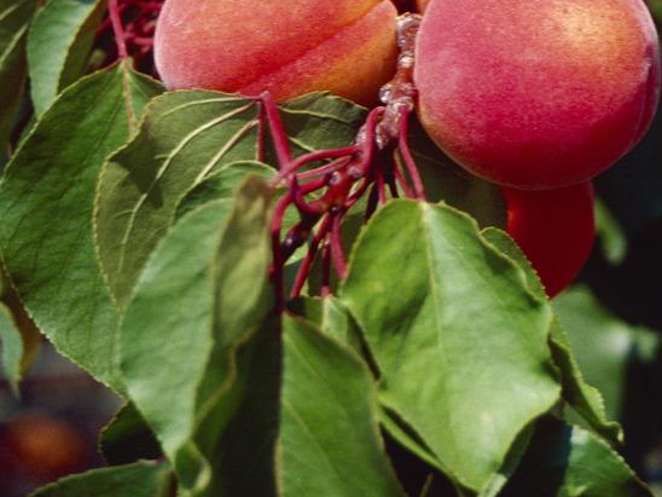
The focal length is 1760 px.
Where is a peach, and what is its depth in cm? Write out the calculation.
Location: (278, 17)
Opposite edges: (157, 23), (394, 12)
Apparent size = √((394 − 157)² + (23 − 12)²) = 237 px
Physical size ≈ 5.0 cm
Distance = focal length × physical size ÷ apparent size = 1760 × 5.0 ÷ 237 = 37.1 cm
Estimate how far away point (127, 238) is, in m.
0.359
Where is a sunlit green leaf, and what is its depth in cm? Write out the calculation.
Location: (449, 335)
Opposite edges: (392, 202), (500, 472)
Apparent size = √((500 − 392)² + (472 − 202)²) = 291 px
Physical size ≈ 5.5 cm
Distance = focal length × physical size ÷ apparent size = 1760 × 5.5 ÷ 291 = 33.3 cm
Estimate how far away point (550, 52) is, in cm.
35.6
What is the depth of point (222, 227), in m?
0.320
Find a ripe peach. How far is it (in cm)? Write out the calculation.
Location: (535, 67)
Opposite edges: (417, 64), (658, 71)
Apparent size = √((658 − 417)² + (71 − 64)²) = 241 px
Physical size ≈ 4.9 cm
Distance = focal length × physical size ÷ apparent size = 1760 × 4.9 ÷ 241 = 35.8 cm
